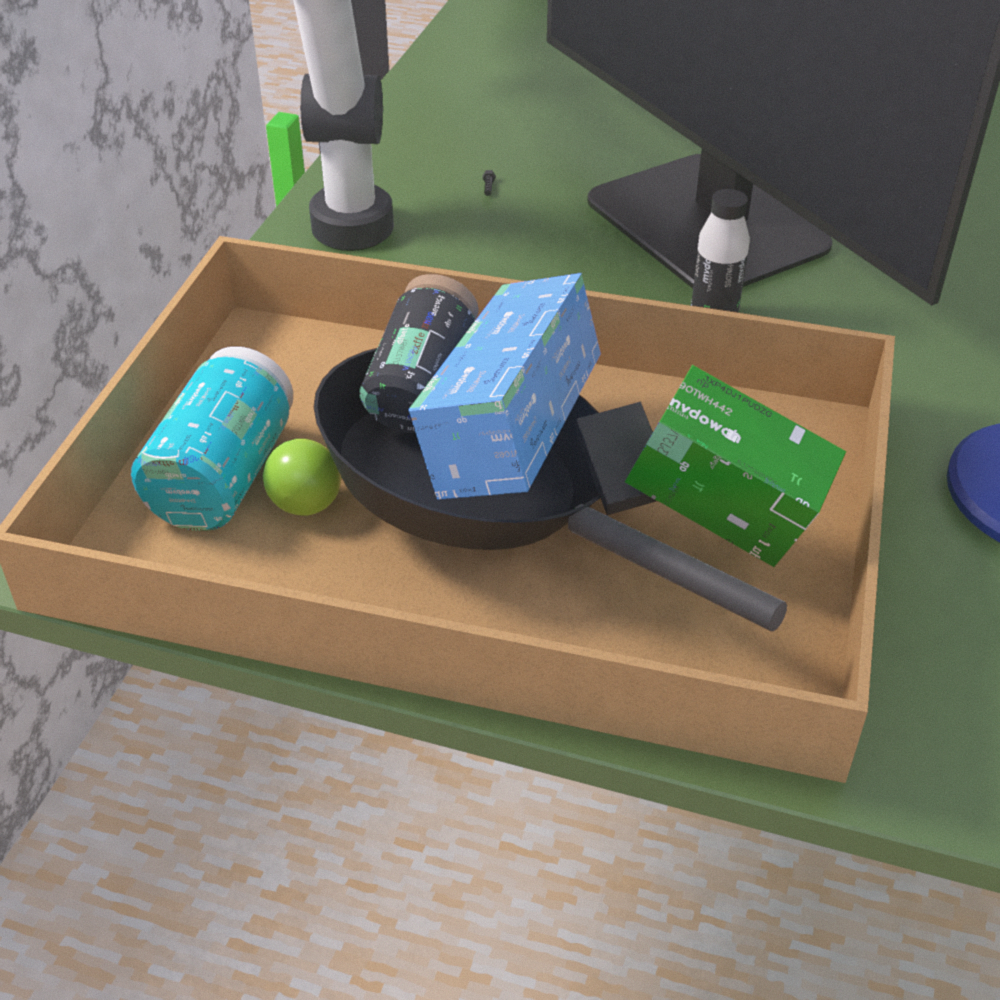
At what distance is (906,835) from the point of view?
84.2 cm

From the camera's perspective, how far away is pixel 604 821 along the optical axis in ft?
6.006

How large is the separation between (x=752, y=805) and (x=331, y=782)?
43.67 inches

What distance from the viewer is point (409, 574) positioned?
1.001 meters

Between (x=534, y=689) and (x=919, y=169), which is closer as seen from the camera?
(x=534, y=689)

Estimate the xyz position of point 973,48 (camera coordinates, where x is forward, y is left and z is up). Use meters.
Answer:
(0.990, -0.352, 0.336)

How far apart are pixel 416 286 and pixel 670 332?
229mm

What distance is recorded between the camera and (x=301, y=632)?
2.985 feet

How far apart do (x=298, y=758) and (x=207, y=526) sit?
3.136ft

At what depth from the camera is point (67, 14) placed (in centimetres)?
152.9

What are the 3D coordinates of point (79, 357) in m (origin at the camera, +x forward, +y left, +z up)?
(1.705, 0.539, 0.183)

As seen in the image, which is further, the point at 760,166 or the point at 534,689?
the point at 760,166

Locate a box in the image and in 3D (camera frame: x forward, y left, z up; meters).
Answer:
(507, 389), at (0.891, -0.005, 0.074)

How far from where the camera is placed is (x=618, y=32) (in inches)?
53.85

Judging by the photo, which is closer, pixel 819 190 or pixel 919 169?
pixel 919 169

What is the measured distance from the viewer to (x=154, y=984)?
1658 mm

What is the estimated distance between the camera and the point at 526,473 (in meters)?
0.912

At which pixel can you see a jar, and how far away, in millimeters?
[214, 440], 994 millimeters

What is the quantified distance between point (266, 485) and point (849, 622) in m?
0.448
